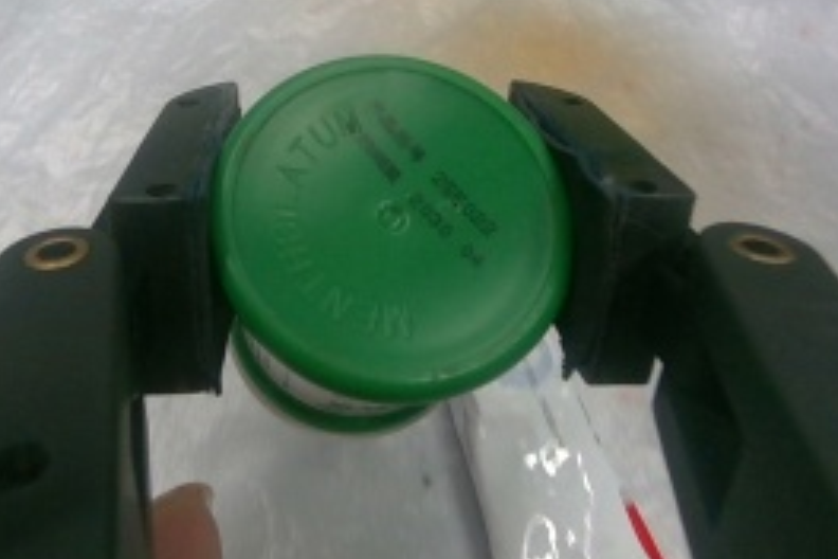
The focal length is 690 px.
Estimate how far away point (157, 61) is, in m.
0.19
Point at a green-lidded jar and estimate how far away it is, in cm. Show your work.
Pixel: (395, 211)
Edge pixels: (361, 59), (424, 412)
Size in the image = √((424 - 361)² + (412 - 59)²) = 359 px
Actual size ≈ 4.7 cm
Depth = focal length × actual size / size in the image = 690 × 4.7 / 359 = 9.0 cm
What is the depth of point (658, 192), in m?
0.08
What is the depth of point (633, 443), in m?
0.14
